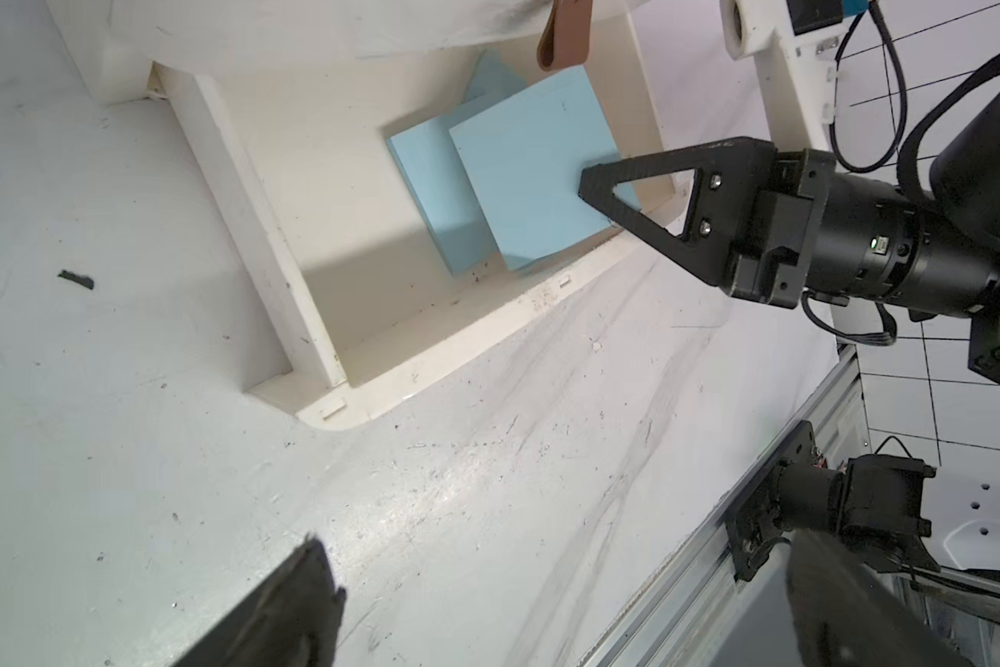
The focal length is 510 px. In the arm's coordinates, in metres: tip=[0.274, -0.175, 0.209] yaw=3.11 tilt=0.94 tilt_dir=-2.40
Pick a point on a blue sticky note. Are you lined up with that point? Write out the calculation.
Blue sticky note: at (529, 144)
Where the gripper would land if it went straight down: (257, 430)
Offset right in the picture ≈ 0.084 m
Offset up in the picture ≈ 0.123 m
Picture right, in the arm's axes = (cos(yaw), sin(yaw)) = (cos(3.11), sin(3.11)) = (-1.000, 0.032)
Picture up, in the arm's axes = (-sin(yaw), cos(yaw)) = (-0.032, -1.000)
Move = offset right · picture right + offset up · picture up = 0.084 · (-1.000, 0.032) + 0.123 · (-0.032, -1.000) = (-0.088, -0.120) m
Goal = tip + move = (0.274, -0.175) + (-0.088, -0.120) = (0.186, -0.295) m
Length of the move = √((-0.088)² + (-0.120)²) = 0.149 m
Lined up (within 0.02 m)? 0.149 ≥ 0.02, so no
